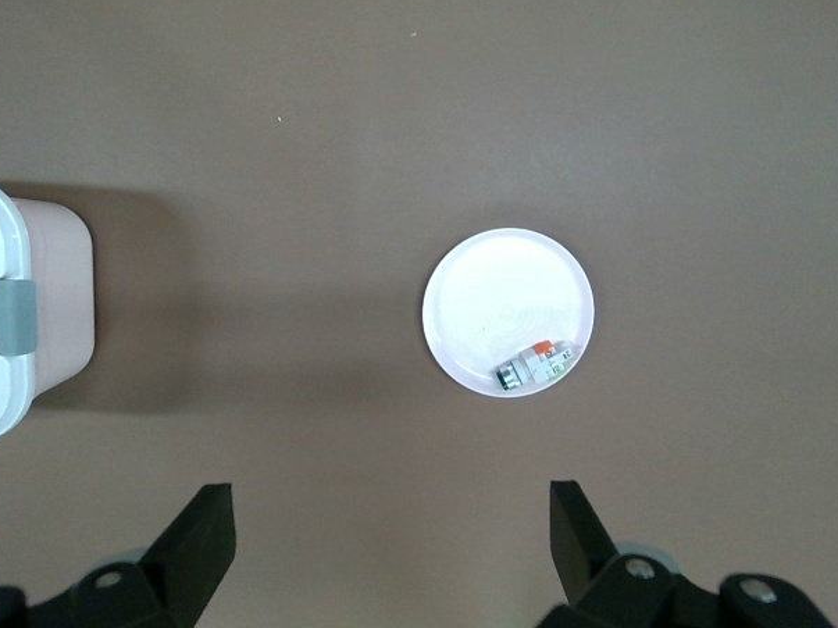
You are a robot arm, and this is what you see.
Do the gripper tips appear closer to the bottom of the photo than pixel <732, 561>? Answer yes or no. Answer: No.
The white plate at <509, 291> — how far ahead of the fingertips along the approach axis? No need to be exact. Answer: 43 centimeters.
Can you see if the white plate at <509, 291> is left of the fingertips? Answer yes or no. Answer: No.
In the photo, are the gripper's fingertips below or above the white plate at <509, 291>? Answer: Below.
